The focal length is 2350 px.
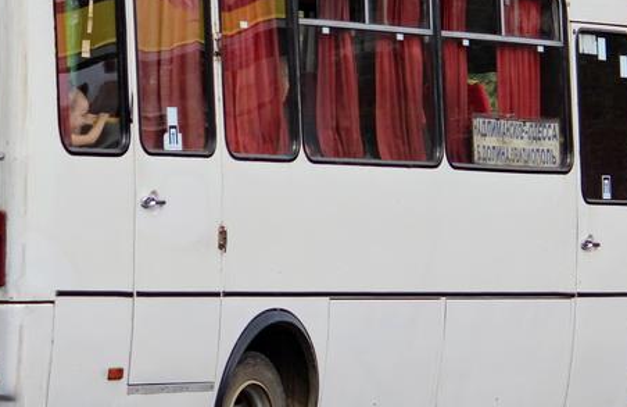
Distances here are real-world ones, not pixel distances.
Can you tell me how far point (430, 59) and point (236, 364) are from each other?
2218 millimetres

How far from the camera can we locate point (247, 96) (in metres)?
11.0

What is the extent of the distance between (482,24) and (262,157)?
6.75 ft

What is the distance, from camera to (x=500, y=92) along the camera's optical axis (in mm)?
12710

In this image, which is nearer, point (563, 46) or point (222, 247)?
point (222, 247)

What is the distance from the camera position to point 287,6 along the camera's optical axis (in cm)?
1134

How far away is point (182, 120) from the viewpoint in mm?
10645

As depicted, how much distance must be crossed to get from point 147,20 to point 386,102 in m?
1.81

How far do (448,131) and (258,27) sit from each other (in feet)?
5.20

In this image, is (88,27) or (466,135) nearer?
(88,27)

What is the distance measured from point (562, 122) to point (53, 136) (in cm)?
414

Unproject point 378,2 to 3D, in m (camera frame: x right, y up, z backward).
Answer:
(0.33, 1.02, -11.91)

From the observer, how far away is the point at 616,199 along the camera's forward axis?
535 inches

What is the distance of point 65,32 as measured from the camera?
33.1 feet

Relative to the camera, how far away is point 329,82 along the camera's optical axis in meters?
11.5

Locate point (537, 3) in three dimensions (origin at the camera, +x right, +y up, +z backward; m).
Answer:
(1.24, 1.11, -13.08)

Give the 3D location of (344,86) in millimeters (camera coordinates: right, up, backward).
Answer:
(155, 578, -11655)

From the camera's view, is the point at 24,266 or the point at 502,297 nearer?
the point at 24,266

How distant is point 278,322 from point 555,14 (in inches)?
120

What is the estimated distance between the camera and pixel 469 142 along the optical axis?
12473 millimetres

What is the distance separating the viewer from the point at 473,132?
12.5 meters
